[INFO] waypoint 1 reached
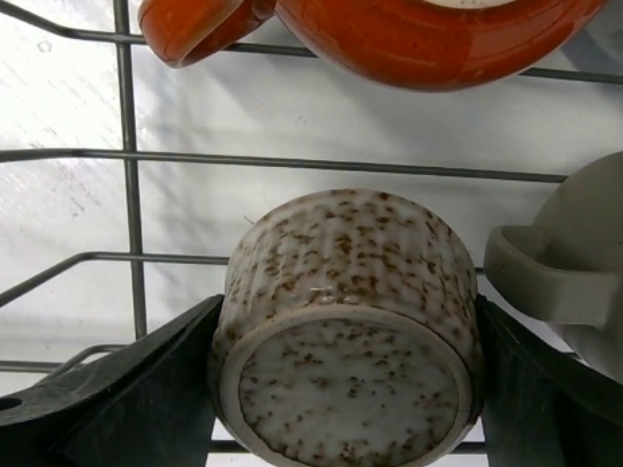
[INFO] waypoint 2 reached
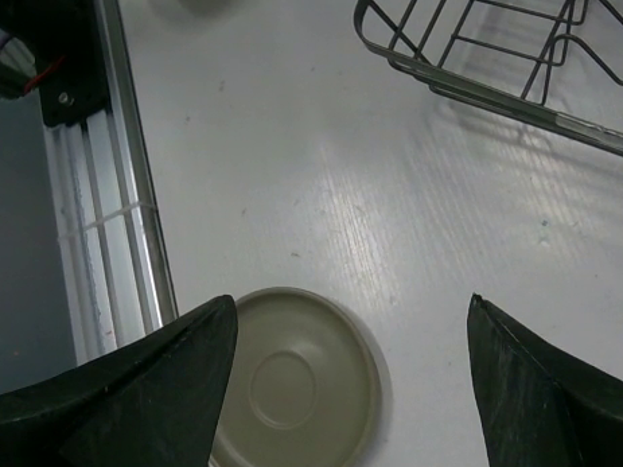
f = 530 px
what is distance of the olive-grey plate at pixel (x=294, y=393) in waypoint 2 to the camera 38 centimetres
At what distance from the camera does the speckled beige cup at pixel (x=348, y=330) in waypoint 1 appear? 11 centimetres
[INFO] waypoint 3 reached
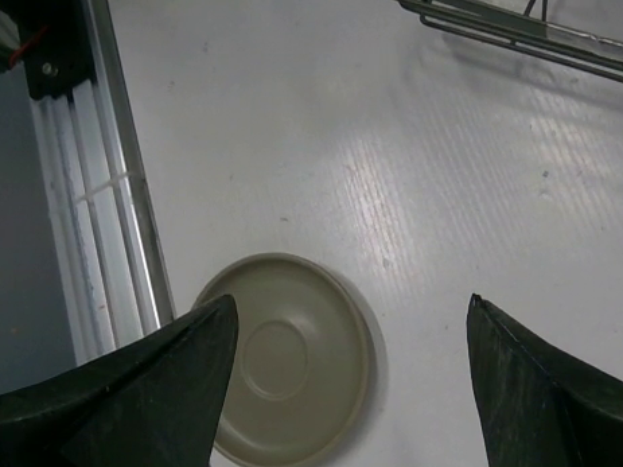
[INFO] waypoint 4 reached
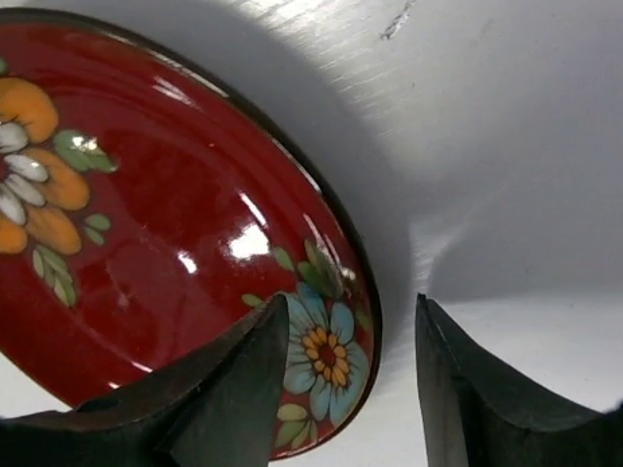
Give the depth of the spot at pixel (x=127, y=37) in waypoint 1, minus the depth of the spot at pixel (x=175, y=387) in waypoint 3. 5 centimetres
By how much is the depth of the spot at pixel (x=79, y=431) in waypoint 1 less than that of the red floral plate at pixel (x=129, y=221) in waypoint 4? 9 centimetres
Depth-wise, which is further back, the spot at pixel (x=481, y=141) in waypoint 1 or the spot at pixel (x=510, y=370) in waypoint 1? the spot at pixel (x=481, y=141) in waypoint 1
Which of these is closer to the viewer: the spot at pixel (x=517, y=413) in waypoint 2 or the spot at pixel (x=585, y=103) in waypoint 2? the spot at pixel (x=517, y=413) in waypoint 2
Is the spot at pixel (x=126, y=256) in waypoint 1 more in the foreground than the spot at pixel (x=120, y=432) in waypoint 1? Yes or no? no
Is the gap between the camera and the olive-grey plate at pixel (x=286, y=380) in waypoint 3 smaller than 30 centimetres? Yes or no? no
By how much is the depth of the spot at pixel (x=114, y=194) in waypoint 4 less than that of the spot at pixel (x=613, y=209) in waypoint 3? 13 centimetres
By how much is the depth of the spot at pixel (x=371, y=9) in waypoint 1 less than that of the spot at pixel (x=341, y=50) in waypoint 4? 3 centimetres
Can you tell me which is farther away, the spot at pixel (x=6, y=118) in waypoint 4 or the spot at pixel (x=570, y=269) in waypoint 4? the spot at pixel (x=6, y=118) in waypoint 4
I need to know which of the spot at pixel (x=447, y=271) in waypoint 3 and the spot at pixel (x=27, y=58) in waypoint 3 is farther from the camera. the spot at pixel (x=27, y=58) in waypoint 3
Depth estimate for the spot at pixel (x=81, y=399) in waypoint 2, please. 8 centimetres
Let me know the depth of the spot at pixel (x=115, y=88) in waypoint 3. 48 centimetres
